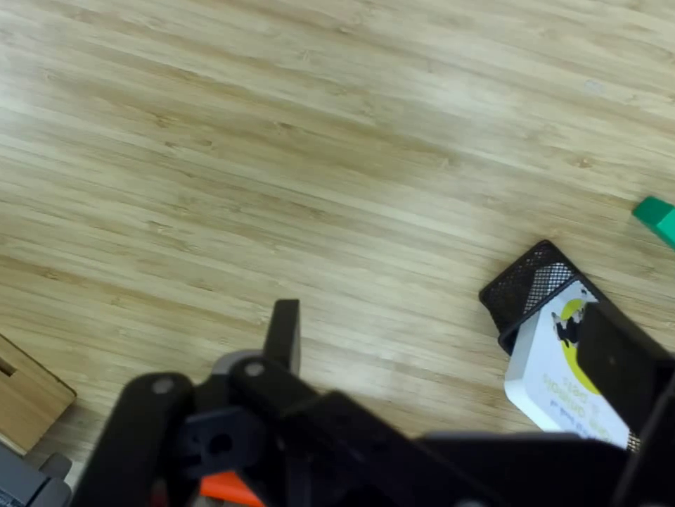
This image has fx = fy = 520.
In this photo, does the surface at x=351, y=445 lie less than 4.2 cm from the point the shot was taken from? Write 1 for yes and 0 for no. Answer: 0
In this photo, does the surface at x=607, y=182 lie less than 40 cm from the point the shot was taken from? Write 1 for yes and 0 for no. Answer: 1
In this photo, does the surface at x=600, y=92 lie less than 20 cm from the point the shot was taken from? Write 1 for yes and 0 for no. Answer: 0
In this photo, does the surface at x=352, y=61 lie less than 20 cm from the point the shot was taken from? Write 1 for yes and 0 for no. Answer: 0
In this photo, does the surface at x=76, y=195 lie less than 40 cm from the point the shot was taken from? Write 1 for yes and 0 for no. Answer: 1
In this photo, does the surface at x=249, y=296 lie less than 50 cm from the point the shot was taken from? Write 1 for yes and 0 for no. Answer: 1
